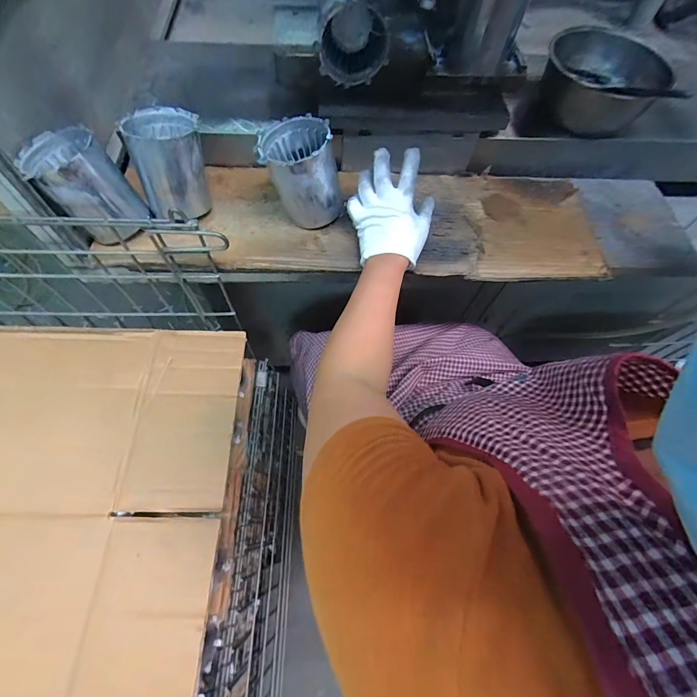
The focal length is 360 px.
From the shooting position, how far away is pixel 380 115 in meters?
0.522

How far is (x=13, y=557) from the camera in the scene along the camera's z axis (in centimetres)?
48.4

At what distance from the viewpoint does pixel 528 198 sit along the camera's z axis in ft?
1.886

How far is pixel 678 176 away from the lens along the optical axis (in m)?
0.632

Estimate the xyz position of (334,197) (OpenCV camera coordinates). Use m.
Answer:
(-0.020, -0.215, 0.519)

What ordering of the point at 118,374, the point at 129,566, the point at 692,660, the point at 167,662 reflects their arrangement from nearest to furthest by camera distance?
the point at 692,660
the point at 167,662
the point at 129,566
the point at 118,374

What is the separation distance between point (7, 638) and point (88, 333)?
41.7 centimetres

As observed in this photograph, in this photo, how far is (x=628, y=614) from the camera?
0.370 feet

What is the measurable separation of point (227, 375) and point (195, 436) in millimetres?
103

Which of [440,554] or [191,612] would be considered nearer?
[440,554]

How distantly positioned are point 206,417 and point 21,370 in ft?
0.987

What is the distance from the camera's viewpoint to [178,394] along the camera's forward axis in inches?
22.83

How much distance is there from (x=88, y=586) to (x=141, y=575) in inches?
2.84

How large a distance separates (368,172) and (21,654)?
76.6cm

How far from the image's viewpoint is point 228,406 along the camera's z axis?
57.4 cm

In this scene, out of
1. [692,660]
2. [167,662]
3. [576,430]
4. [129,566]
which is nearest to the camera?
[692,660]

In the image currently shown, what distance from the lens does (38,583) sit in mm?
479

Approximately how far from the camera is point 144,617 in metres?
0.465

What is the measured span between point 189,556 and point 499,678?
484mm

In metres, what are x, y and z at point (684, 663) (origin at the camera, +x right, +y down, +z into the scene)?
(0.094, 0.088, 0.102)

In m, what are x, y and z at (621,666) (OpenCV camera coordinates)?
(0.074, 0.087, 0.099)

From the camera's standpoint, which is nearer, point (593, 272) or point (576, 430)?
point (576, 430)
